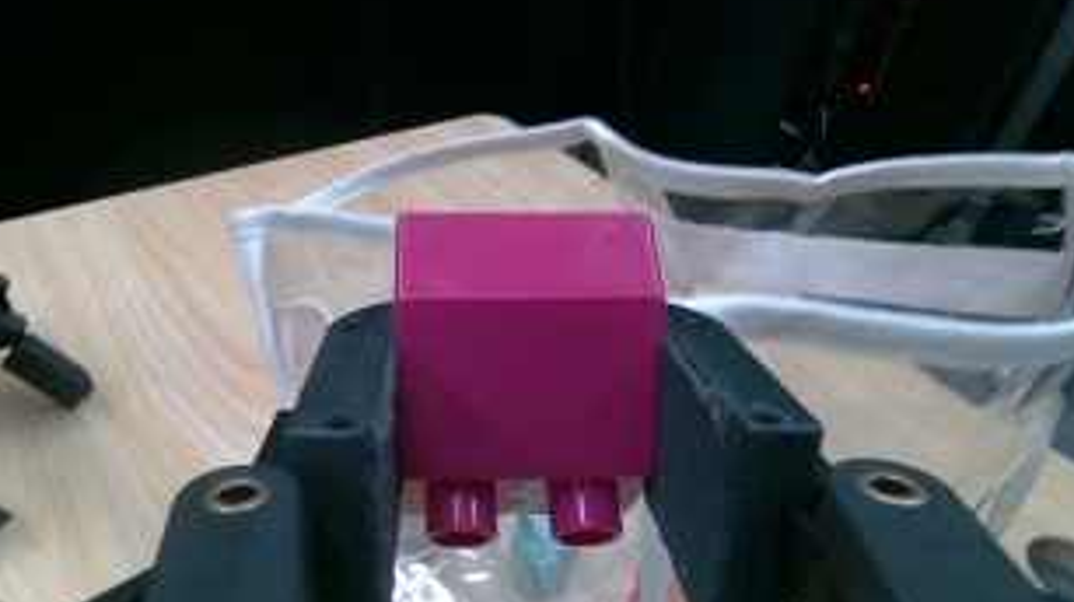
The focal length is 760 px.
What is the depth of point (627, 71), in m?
1.729
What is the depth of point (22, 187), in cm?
129.5
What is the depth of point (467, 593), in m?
0.321
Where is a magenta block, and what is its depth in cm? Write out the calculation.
Pixel: (512, 411)
Edges: (400, 364), (659, 364)
Apparent size = 659 − 400 = 259 px
True size ≈ 2.8 cm
Depth = focal length × true size ÷ apparent size = 760 × 2.8 ÷ 259 = 8.2 cm
